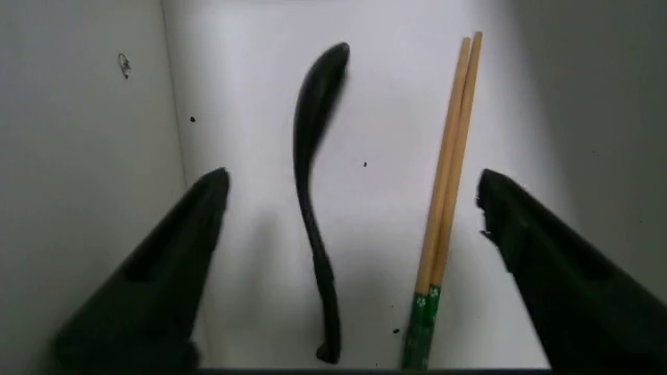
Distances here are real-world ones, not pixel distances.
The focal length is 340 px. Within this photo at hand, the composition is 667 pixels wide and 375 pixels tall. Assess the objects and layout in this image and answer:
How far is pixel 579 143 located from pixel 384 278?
0.133 meters

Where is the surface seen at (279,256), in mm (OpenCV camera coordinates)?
(-28, 37, 187)

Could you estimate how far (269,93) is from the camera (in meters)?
0.191

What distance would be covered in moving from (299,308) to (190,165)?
10.1 cm

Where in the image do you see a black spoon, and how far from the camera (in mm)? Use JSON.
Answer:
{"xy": [310, 208], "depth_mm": 179}

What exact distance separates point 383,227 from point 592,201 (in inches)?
4.64

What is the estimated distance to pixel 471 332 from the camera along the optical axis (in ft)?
0.563

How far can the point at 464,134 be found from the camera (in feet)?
0.595

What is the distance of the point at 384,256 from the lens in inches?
6.87

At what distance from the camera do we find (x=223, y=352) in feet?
0.614

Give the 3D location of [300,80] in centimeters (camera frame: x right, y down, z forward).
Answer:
(-1.7, -6.1, 18.9)

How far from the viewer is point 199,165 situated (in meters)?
0.192

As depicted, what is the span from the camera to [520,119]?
0.613 feet

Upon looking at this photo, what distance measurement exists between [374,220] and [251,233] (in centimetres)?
6.8

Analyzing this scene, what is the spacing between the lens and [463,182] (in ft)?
0.593
